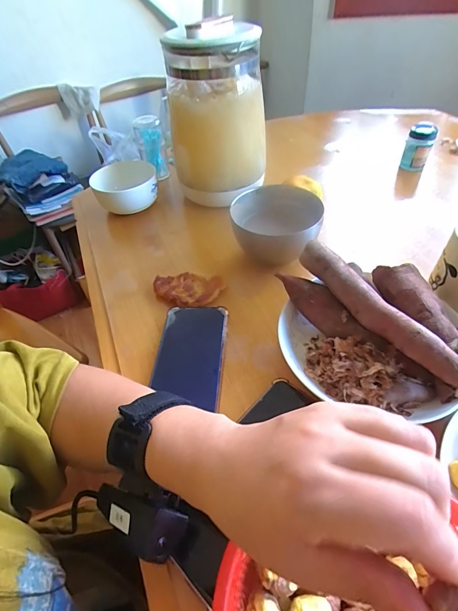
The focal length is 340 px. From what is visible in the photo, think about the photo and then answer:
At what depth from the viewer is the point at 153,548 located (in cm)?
21.3

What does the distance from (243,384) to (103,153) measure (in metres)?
1.277

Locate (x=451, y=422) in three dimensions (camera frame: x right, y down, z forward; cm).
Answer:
(17.6, 9.2, 26.6)

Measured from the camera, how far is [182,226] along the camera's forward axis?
21.06 inches

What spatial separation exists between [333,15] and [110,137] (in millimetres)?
920

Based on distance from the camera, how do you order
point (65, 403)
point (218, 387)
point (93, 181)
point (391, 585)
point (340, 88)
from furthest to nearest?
point (340, 88) > point (93, 181) > point (218, 387) > point (65, 403) > point (391, 585)

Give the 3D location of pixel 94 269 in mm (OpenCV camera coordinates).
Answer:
(-200, -53, 499)

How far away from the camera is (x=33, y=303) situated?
4.648 feet

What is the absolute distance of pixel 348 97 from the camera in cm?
144.3

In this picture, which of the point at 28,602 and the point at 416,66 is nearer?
the point at 28,602

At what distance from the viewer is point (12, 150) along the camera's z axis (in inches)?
52.92

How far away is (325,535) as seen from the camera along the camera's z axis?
0.419 feet

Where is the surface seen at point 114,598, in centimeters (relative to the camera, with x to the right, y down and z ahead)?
(-9.7, 24.9, 28.6)

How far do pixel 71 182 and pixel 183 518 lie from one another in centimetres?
134.0

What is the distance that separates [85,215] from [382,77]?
1.370 metres

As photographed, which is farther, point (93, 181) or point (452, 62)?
point (452, 62)

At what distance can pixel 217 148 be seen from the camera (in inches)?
20.16

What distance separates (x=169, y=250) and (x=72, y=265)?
1.150 meters

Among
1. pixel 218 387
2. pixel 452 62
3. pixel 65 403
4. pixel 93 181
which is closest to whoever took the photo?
pixel 65 403

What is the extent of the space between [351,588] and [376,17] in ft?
5.364

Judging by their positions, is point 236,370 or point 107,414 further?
point 236,370

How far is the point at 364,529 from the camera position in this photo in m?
0.122

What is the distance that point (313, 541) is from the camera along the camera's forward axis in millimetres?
131
